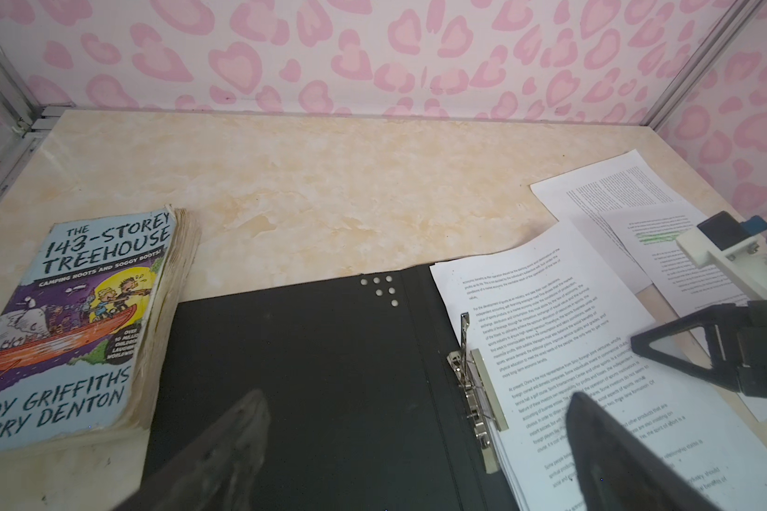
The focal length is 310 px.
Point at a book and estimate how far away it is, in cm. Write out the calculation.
Location: (75, 346)
Endpoints: (47, 450), (109, 217)
Size in pixels = sqrt((109 - 47)^2 + (450 - 217)^2) = 241 px
Physical size: about 19.7 cm
Distance = focal length * physical size / size in pixels = 310 * 19.7 / 241 = 25.3 cm
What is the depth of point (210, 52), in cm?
46.5
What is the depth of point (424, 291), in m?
0.37
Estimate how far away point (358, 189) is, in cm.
45.3
